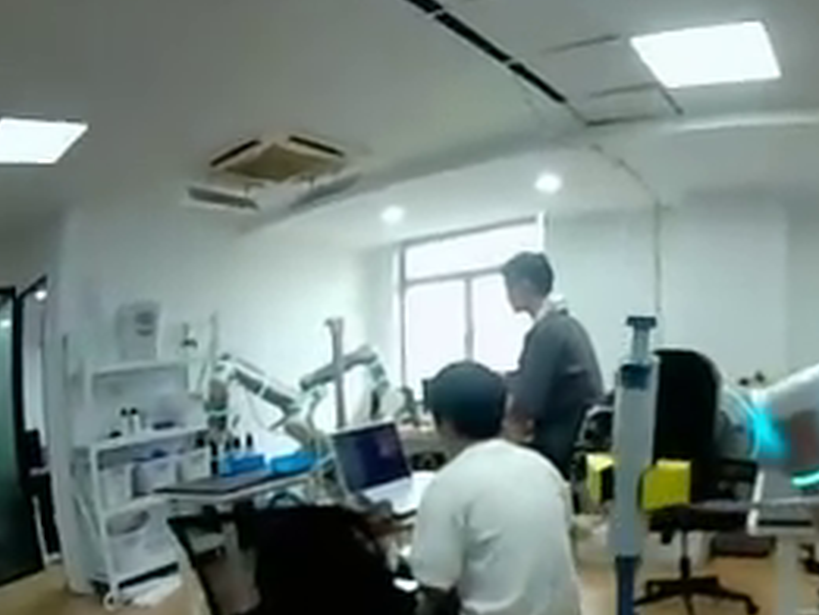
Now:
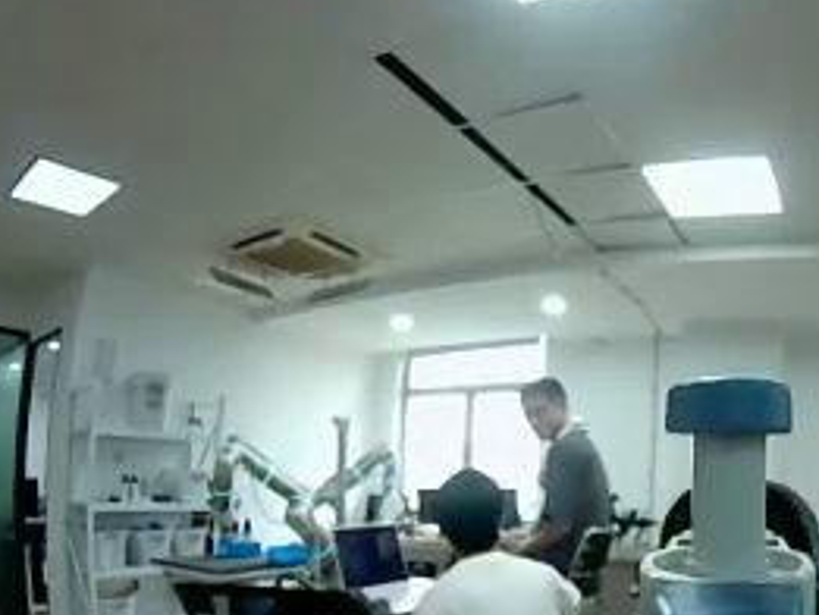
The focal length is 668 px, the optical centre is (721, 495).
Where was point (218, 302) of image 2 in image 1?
[202, 220]
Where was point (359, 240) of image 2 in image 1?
[340, 139]
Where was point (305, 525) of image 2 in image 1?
[305, 432]
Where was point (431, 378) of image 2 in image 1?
[428, 266]
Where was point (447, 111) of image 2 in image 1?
out of view
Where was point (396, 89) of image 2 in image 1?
out of view
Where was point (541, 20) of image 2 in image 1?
out of view
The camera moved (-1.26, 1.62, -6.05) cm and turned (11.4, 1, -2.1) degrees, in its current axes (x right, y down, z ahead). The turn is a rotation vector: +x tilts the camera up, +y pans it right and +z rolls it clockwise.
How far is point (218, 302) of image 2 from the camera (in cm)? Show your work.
In image 1: (202, 220)
Lens distortion: too large to triangulate
Depth: about 388.9 cm
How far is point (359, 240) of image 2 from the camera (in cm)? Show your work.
In image 1: (340, 139)
Lens distortion: too large to triangulate
Depth: about 335.5 cm
